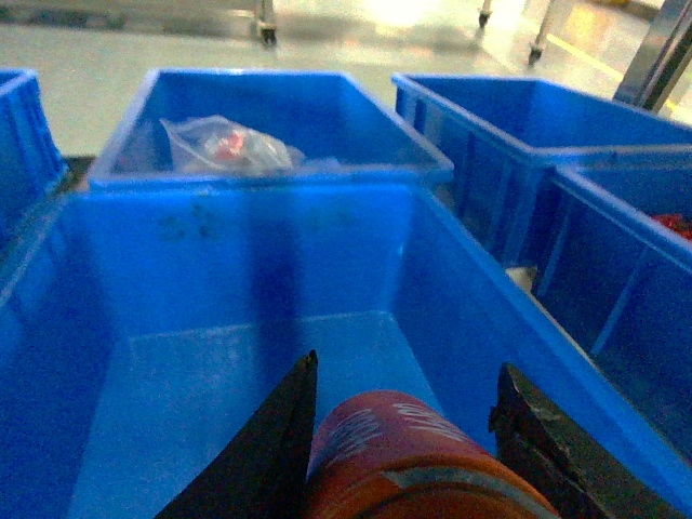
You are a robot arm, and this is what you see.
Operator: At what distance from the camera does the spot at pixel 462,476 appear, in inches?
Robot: 2.6 in
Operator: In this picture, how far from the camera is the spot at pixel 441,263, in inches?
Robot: 14.8 in
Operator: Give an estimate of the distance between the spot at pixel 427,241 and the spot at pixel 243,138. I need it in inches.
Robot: 14.0 in
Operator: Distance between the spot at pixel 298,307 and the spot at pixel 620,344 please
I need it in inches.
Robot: 13.1 in
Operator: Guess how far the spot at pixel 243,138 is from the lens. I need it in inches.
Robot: 24.5 in
